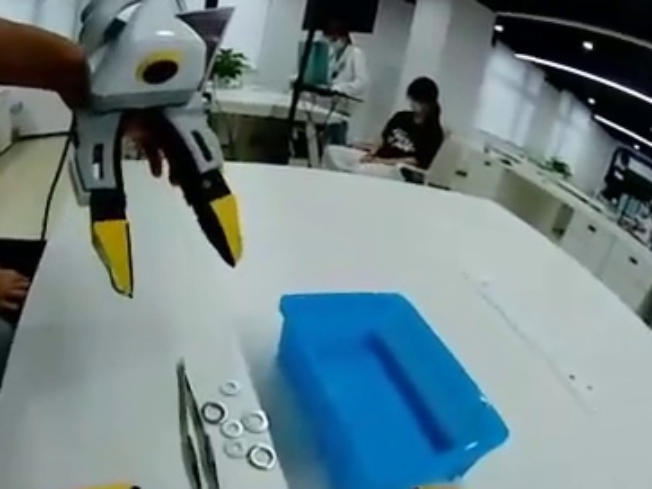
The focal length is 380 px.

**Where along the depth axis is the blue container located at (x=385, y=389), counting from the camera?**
29.8 centimetres

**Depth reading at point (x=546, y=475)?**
24.6 centimetres

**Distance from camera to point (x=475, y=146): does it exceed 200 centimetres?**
Yes

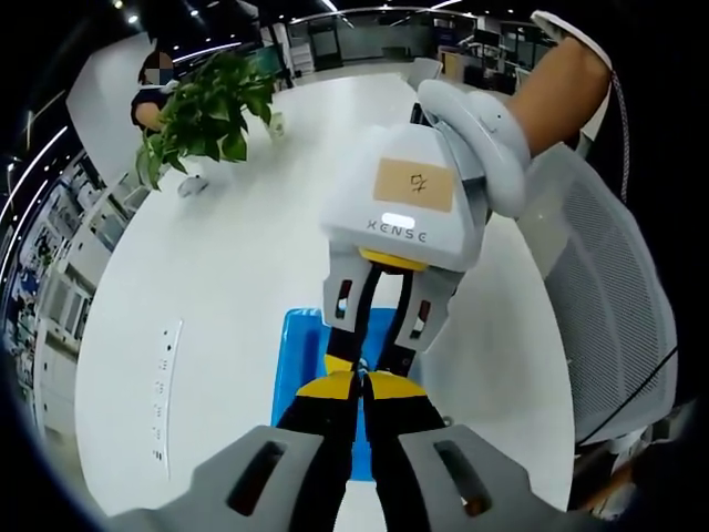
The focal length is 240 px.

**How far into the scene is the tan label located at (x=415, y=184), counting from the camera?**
7.0 centimetres

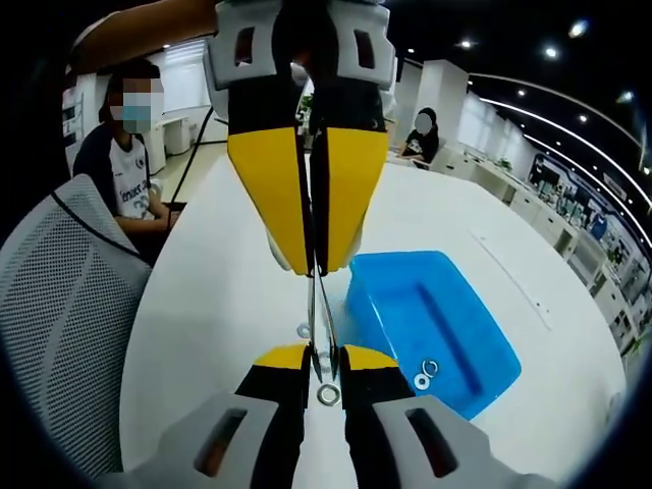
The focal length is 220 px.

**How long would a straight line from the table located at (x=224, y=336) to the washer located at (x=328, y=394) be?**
10.1 centimetres

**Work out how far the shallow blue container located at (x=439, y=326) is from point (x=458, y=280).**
5.4 centimetres

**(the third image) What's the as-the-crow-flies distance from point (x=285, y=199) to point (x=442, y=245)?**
35.5 centimetres

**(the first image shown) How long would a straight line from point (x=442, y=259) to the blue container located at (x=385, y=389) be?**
33.7 centimetres

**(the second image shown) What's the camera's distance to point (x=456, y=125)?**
6.6 centimetres

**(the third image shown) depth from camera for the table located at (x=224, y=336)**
16.3 centimetres

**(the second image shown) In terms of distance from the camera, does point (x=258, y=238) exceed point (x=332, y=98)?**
No

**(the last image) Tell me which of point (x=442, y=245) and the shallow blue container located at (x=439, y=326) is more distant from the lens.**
Point (x=442, y=245)

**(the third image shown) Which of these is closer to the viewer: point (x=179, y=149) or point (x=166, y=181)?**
Point (x=166, y=181)

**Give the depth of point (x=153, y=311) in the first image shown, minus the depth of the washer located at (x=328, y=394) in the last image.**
17.3 centimetres

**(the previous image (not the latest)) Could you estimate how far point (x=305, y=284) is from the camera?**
31.4 centimetres

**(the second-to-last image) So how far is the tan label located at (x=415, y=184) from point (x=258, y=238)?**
36.4 centimetres

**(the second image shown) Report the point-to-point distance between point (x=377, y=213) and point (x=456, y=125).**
4.4 centimetres

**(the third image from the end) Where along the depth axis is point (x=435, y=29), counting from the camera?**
380.6 centimetres

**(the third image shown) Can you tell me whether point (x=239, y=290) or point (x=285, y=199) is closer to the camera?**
Point (x=285, y=199)

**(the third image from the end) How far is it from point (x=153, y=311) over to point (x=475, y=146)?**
368.1 centimetres

